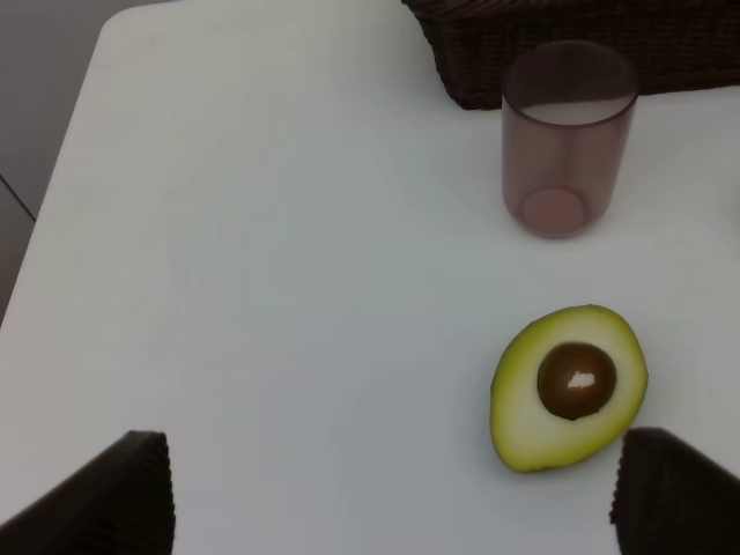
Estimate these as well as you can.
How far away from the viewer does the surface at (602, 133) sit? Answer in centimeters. 31 cm
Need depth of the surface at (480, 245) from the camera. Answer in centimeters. 39 cm
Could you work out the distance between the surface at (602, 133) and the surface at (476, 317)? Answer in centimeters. 11 cm
